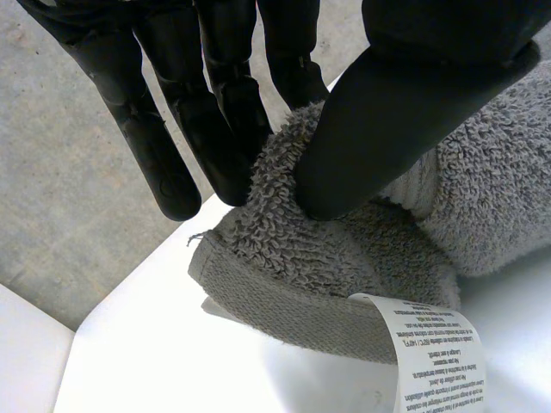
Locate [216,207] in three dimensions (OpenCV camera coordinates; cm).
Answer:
(-11.2, -0.3, 63.4)

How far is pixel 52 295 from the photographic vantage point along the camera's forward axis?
622mm

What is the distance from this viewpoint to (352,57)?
2.560 ft

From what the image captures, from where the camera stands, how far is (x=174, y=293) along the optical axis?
1.598 ft

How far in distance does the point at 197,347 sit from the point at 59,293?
413mm

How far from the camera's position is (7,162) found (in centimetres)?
55.9

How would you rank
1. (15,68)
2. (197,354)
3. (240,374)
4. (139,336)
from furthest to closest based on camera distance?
1. (15,68)
2. (139,336)
3. (197,354)
4. (240,374)

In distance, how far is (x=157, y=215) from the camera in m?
0.670

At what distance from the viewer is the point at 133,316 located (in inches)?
20.34

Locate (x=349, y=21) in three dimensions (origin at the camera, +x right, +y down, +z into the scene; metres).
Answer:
(0.165, -0.428, 0.761)

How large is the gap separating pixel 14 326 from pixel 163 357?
0.300m

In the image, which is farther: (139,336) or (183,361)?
(139,336)

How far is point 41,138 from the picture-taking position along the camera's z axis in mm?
572

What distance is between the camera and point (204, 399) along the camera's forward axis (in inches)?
11.81

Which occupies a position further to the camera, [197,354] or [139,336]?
[139,336]

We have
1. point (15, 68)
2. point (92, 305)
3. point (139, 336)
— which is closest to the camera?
point (139, 336)

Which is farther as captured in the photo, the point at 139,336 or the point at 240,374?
the point at 139,336

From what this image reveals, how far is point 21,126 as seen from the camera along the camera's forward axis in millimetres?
558

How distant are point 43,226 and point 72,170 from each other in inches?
4.42

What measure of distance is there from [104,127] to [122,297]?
0.308 metres

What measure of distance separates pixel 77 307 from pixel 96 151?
301mm

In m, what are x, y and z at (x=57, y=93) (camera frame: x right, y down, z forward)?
(-0.373, -0.198, 0.569)

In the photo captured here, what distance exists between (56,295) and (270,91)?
1.905ft
